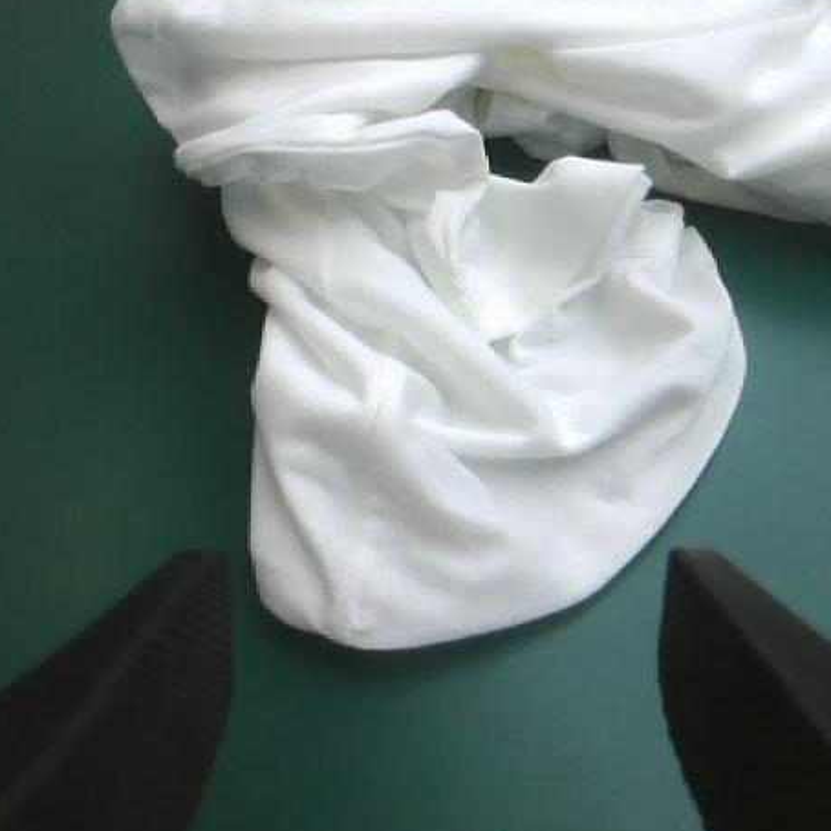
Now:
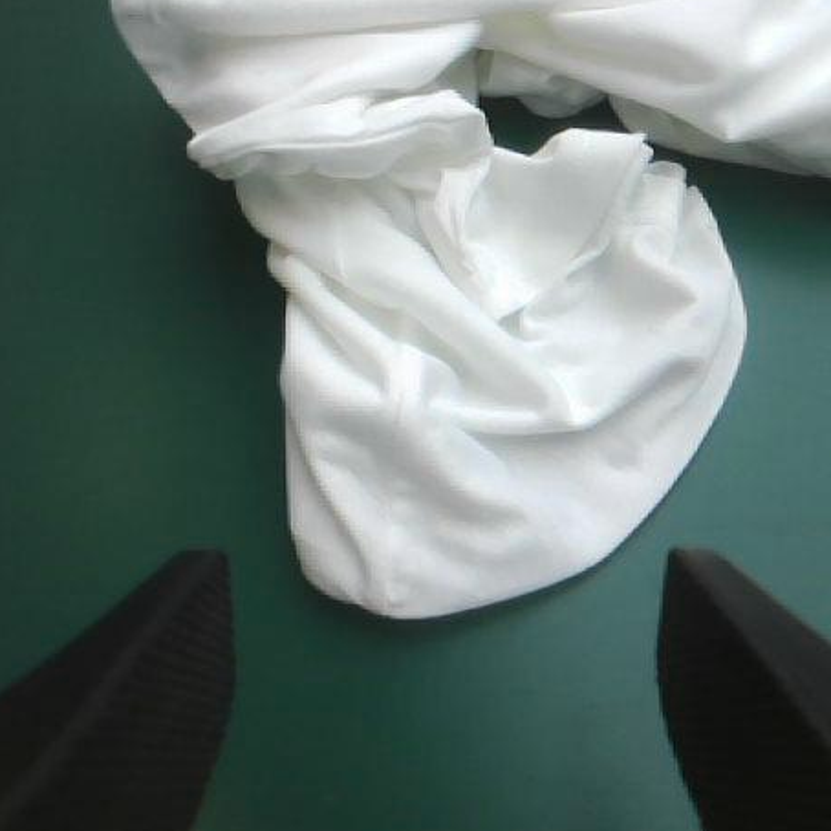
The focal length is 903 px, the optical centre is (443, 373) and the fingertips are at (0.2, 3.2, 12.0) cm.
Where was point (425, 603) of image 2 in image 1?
[393, 632]
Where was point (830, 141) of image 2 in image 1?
out of view
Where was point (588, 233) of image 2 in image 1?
[584, 261]
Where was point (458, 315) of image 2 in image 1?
[445, 330]
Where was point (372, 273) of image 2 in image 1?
[357, 287]
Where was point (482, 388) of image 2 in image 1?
[467, 409]
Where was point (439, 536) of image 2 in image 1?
[413, 559]
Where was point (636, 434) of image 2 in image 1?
[630, 465]
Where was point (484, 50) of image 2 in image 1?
[483, 89]
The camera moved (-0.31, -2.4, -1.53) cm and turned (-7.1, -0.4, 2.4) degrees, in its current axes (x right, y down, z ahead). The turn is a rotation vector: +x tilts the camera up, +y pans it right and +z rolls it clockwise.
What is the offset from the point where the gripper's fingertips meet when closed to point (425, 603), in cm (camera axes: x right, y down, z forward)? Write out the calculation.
Same point in image 1: (393, 632)
Lens distortion: small
Without the rotation = (393, 632) rotated by (7.1, 0.4, -2.4) degrees = (409, 516)
Parallax in y = 516 − 603 = -87 px
Pixels from centre = 516 − 373 = 143 px
Depth = (focal length × move down − pixels from centre × move ahead) / parallax = (903 × (-2.4) − 143 × (-1.53)) / (-87) = (-2167.2 − (-218.79)) / (-87) = -1948.41 / (-87) = 22.4 cm
Right of the camera = (x − centre x) × depth / focal length = (425 − 443) × 22.4 / 903 = -0.4 cm
Down from the camera = (y − centre y) × depth / focal length = (603 − 373) × 22.4 / 903 = 5.7 cm
From the fingertips = (right, down, depth) − fingertips = (-0.4, 5.7, 22.4) − (0.2, 3.2, 12.0) = (-0.6, 2.5, 10.4) cm
Would the fingertips close on that exact spot? no
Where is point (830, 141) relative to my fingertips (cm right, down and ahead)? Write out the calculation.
Same point in image 1: out of view, so can't triangulate
Estimated depth ≈ 27.8 cm
Right of the camera = (x − centre x) × depth / focal length = (830 − 443) × 27.8 / 903 = 11.9 cm
Down from the camera = (y − centre y) × depth / focal length = (141 − 373) × 27.8 / 903 = -7.1 cm
From the fingertips = (right, down, depth) − fingertips = (11.9, -7.1, 27.8) − (0.2, 3.2, 12.0) = (11.7, -10.3, 15.8) cm
Would the fingertips close on that exact spot? no
